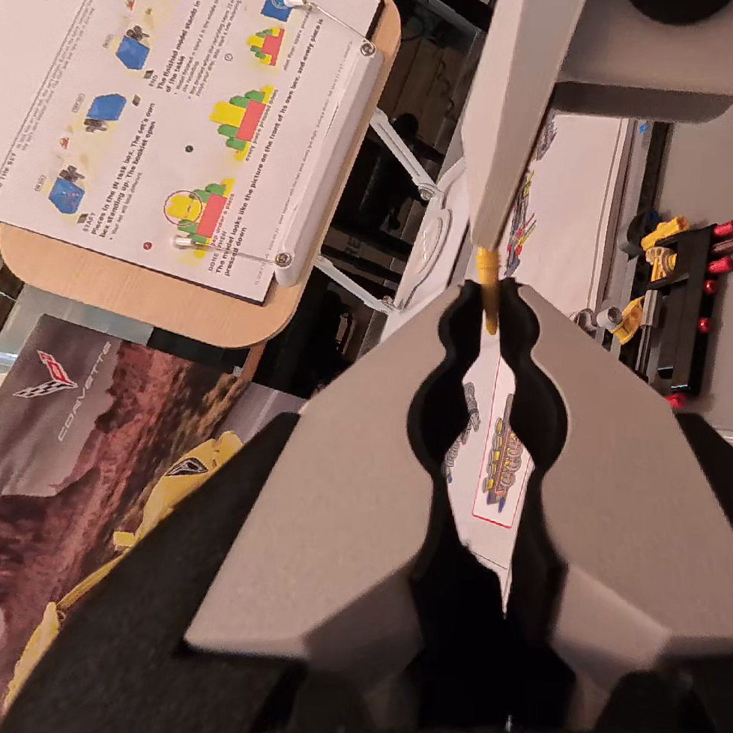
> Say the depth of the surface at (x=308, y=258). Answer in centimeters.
50.2
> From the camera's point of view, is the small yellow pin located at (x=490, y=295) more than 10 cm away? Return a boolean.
True
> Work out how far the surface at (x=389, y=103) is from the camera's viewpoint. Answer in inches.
141.0
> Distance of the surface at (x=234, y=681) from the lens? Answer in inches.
2.6
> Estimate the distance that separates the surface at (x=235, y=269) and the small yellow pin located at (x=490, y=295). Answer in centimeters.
39.6
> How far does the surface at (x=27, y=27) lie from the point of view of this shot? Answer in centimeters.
57.3
